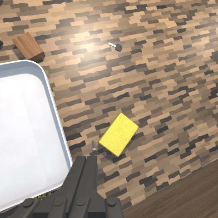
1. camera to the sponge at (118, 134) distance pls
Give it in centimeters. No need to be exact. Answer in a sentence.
From where the picture was taken, the sponge at (118, 134) is about 42 centimeters away.
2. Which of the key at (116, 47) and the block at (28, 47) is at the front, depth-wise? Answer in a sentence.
Of the two, the key at (116, 47) and the block at (28, 47), the one nearest the camera is the block.
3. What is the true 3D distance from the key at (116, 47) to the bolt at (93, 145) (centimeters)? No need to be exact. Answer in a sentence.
The real-world distance between the key at (116, 47) and the bolt at (93, 145) is approximately 30 centimeters.
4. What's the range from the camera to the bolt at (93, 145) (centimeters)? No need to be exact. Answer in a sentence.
The range from the camera to the bolt at (93, 145) is 43 centimeters.
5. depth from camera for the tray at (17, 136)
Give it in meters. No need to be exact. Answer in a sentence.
The tray at (17, 136) is at a depth of 0.40 meters.
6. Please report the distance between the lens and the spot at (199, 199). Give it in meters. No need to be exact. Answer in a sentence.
The range from the camera to the spot at (199, 199) is 1.34 meters.
